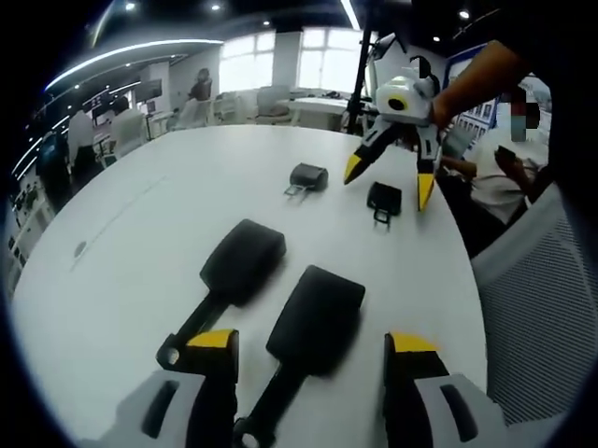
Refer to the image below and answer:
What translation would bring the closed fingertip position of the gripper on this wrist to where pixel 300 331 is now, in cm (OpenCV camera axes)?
(-0.8, 0.1, 0.7)

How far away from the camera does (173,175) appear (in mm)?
346

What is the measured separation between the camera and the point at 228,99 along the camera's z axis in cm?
328.4

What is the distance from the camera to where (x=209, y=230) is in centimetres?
22.8

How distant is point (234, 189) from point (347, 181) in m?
0.182

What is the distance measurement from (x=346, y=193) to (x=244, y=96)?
4396mm

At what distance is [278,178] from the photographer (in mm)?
330

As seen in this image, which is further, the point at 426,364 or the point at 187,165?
the point at 187,165

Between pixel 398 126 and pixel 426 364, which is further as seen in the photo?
pixel 398 126

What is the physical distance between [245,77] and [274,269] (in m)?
5.536

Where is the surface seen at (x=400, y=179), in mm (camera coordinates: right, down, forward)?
(199, -133, 376)

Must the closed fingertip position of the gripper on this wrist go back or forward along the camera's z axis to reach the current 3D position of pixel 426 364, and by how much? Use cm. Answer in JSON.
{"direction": "back", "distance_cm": 4.8}

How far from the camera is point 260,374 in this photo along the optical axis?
4.77 inches

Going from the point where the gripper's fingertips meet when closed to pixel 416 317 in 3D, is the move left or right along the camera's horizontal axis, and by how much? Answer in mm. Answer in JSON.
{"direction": "right", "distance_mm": 101}

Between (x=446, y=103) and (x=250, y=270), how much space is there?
383 millimetres

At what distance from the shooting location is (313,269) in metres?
0.158

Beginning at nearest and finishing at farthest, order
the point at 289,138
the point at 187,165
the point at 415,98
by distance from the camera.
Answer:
the point at 415,98, the point at 187,165, the point at 289,138

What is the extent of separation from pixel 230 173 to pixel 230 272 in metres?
0.257

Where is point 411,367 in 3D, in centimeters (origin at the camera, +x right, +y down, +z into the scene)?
(4.7, 5.7, 6.8)

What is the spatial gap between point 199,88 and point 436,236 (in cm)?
398.3

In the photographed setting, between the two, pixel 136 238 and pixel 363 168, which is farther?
pixel 363 168

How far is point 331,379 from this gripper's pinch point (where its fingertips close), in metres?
0.047

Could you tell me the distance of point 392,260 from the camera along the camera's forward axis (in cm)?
21.1

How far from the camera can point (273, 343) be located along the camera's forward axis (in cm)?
11.8

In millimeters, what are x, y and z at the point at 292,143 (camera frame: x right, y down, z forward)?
(-38, -269, 494)

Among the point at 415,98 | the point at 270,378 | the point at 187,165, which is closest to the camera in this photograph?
the point at 270,378

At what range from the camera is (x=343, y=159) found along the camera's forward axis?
0.427 metres
